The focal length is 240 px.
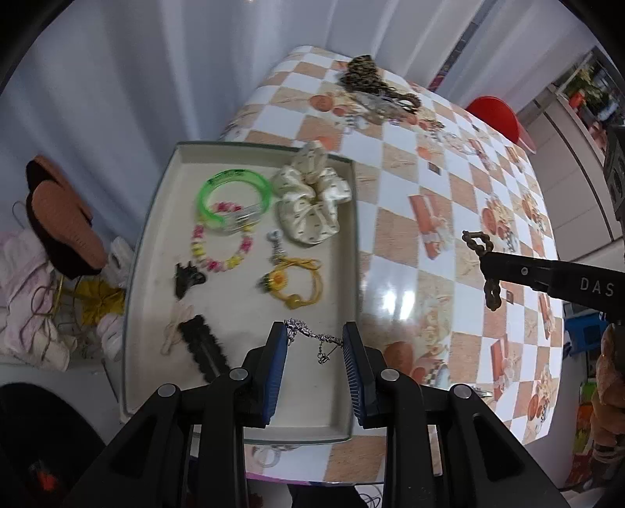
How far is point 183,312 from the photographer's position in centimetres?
20.3

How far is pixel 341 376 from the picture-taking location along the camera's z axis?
0.218m

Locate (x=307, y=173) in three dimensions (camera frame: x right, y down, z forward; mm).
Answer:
(-8, -98, 241)

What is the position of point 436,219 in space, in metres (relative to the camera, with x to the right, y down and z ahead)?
(0.170, -0.066, 0.305)

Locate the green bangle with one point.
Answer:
(234, 195)

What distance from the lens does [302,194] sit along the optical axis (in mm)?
234

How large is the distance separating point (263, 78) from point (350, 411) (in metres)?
0.567

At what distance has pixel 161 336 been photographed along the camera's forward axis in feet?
0.631

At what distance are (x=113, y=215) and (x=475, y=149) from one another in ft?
2.941

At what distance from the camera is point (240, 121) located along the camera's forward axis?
289 millimetres

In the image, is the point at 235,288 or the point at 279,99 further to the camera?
the point at 279,99

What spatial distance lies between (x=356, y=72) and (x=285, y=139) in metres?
0.226

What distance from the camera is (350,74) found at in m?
0.341

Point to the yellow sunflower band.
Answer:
[293, 285]

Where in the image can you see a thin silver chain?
(312, 336)

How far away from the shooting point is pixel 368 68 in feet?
1.114

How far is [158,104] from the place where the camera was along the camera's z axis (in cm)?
31.0

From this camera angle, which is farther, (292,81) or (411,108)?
(411,108)

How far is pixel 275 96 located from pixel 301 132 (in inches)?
3.93

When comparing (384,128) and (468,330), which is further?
(384,128)

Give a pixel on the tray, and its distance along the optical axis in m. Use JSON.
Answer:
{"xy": [353, 242], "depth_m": 0.235}
